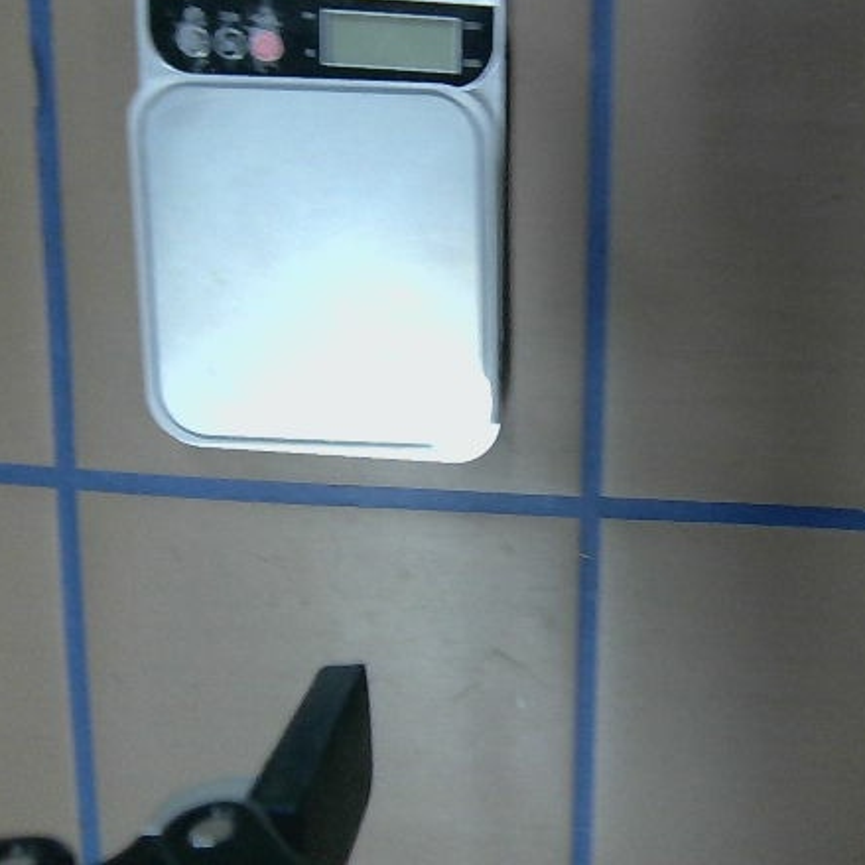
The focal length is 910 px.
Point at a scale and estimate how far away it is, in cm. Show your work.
Position in the image: (318, 117)
Endpoints: (135, 198), (504, 203)
Span in the image = √((504 - 135)² + (203 - 198)²) = 369 px
Actual span ≈ 14.6 cm
Depth = focal length · actual span / span in the image = 910 · 14.6 / 369 = 36.0 cm
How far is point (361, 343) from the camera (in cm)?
37.1
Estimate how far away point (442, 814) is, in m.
0.438
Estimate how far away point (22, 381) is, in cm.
40.8
